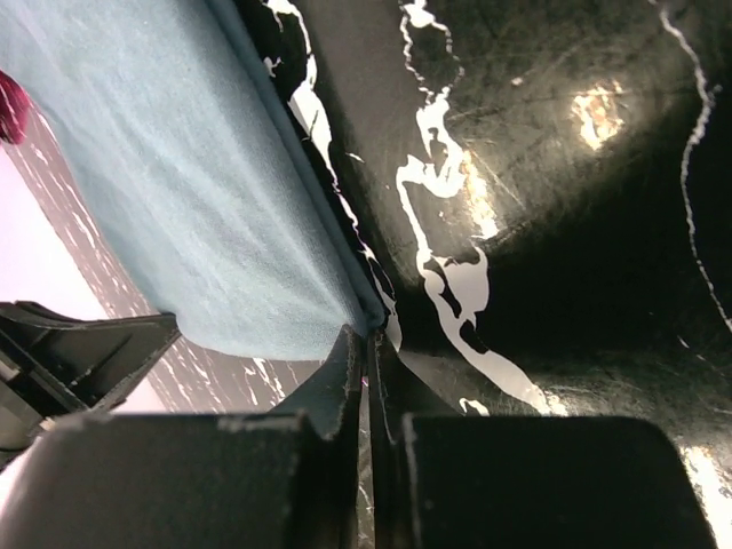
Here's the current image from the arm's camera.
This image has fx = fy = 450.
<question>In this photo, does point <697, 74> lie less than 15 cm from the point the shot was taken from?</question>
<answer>Yep</answer>
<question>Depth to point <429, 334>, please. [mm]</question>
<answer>The depth is 132 mm.</answer>
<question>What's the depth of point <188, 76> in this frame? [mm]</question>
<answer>I'd say 138 mm.</answer>
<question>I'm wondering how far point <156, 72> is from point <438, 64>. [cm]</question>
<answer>Estimated: 11.1 cm.</answer>
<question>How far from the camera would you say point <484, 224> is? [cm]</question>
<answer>9.9 cm from the camera.</answer>
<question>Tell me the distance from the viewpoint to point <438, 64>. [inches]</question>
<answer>Estimated at 3.5 in.</answer>
